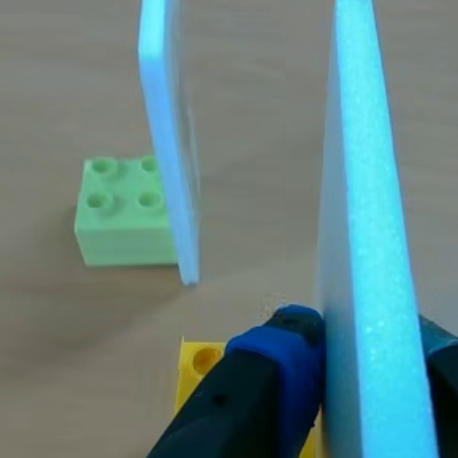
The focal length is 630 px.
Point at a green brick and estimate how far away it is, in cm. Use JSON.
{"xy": [121, 221], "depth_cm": 19.5}
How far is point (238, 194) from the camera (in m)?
0.24
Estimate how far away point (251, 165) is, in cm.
24.7
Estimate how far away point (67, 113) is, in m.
0.26
